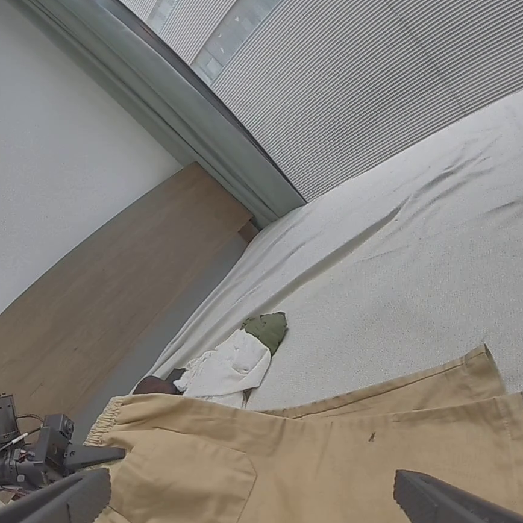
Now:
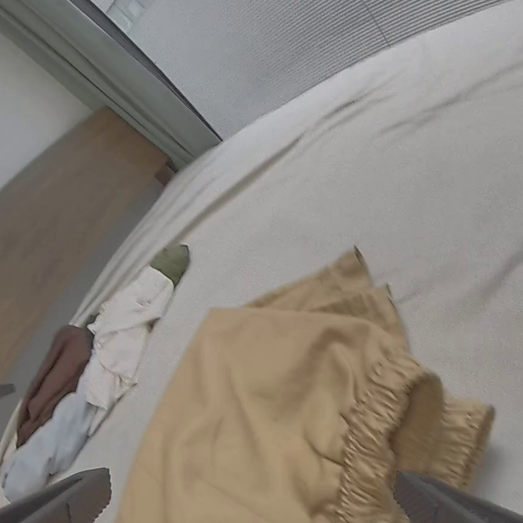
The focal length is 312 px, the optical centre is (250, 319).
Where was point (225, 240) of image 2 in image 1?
[326, 312]
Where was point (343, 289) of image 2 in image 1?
[473, 390]
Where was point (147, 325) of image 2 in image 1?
[243, 394]
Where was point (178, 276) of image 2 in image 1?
[276, 346]
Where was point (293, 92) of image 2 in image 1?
[378, 156]
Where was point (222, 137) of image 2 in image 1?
[305, 198]
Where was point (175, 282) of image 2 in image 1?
[272, 351]
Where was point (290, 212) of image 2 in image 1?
[401, 292]
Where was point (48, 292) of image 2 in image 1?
[130, 337]
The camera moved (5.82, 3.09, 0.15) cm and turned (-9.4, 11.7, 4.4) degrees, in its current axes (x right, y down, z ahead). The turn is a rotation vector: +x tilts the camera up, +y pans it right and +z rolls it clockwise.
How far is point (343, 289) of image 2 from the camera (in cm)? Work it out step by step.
In image 1: (473, 390)
Lens distortion: too large to triangulate
Depth by eye: about 25.3 cm
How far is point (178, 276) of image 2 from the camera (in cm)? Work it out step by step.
In image 1: (276, 346)
Lens distortion: small
Corrected for the turn = (276, 346) rotated by (9.4, -11.7, -4.4) degrees = (212, 295)
Parallax in x = 212 - 178 = 34 px
Pixels from centre = 212 - 250 = -38 px
Depth = (focal length * move right - pixels from centre * move ahead) / parallax = (312 * 5.82 - (-38) * 0.15) / 34 = (1815.84 - (-5.7)) / 34 = 1821.54 / 34 = 53.6 cm
